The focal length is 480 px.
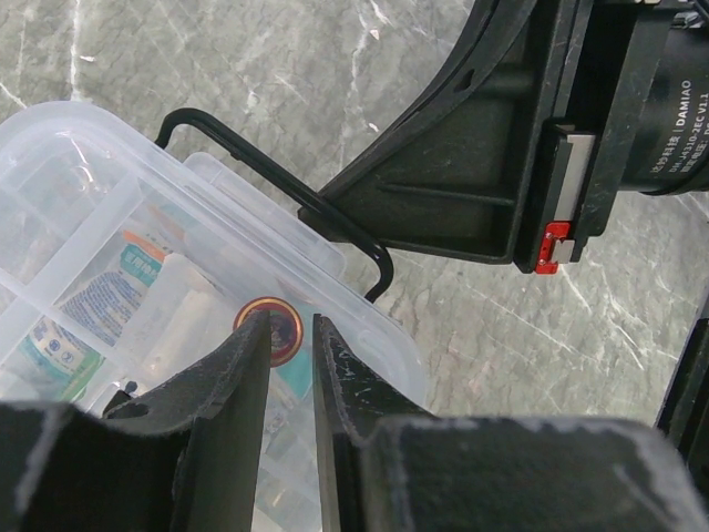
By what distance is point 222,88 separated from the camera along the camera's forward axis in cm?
30.3

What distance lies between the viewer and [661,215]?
0.393 metres

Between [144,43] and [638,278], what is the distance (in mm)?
384

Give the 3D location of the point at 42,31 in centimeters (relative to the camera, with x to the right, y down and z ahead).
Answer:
(-19.1, -14.4, 27.5)

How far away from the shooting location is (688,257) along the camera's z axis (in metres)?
0.393

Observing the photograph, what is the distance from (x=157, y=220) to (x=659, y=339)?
36.6 cm

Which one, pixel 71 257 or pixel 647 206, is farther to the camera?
pixel 647 206

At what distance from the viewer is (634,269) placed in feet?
1.227

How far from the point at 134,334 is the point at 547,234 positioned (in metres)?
0.213

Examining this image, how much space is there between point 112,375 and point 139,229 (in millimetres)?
140

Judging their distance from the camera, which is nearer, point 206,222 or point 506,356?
point 206,222

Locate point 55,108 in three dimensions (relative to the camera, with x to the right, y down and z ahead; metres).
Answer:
(-0.097, -0.051, 0.146)

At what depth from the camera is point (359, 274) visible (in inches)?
12.06

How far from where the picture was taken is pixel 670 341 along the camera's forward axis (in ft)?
1.215

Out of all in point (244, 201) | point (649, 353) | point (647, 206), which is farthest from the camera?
point (647, 206)

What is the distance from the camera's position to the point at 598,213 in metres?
0.163

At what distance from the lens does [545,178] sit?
0.160 m
